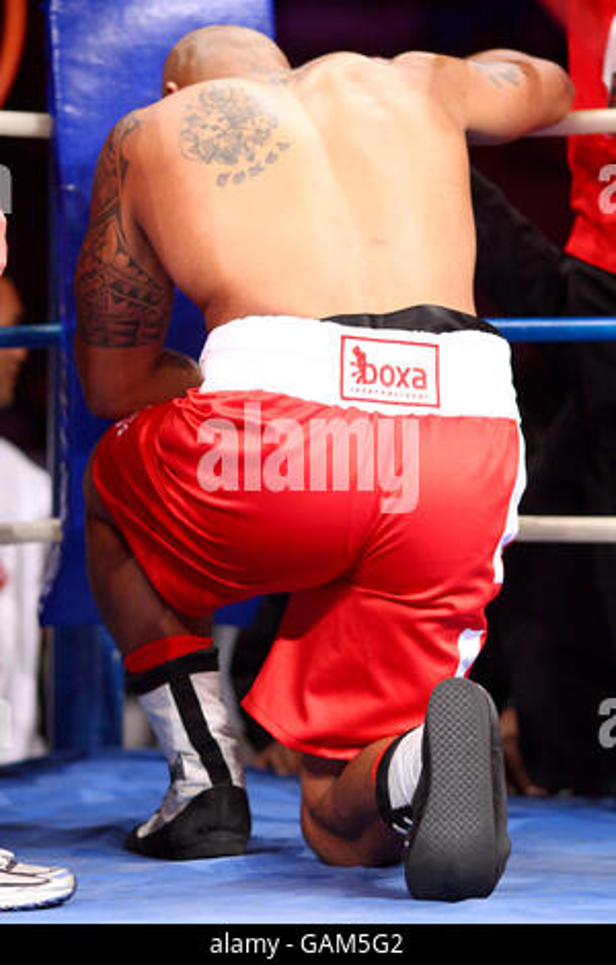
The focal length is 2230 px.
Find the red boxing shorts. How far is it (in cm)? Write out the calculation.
Position in the image: (331, 508)
Edges: (319, 323), (352, 754)
Apparent span = sqrt((352 - 319)**2 + (754 - 323)**2) = 432 px
Actual span ~ 59.7 cm
Distance from the camera = focal length * actual span / apparent span = 2230 * 59.7 / 432 = 308.2 cm
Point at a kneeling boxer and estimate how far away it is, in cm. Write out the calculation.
Position in the image: (311, 440)
Edges: (267, 40), (335, 859)
Apparent span = sqrt((335 - 267)**2 + (859 - 40)**2) = 822 px
Actual span ~ 115.4 cm
Distance from the camera = focal length * actual span / apparent span = 2230 * 115.4 / 822 = 313.1 cm
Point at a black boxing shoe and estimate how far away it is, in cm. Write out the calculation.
Position in the image: (458, 799)
Edges: (452, 900), (465, 678)
Apparent span = sqrt((465 - 452)**2 + (900 - 678)**2) = 222 px
Actual span ~ 27.3 cm
Distance from the camera = focal length * actual span / apparent span = 2230 * 27.3 / 222 = 274.2 cm
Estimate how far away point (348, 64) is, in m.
3.294
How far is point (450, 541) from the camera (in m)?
3.056
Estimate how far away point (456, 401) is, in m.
3.098
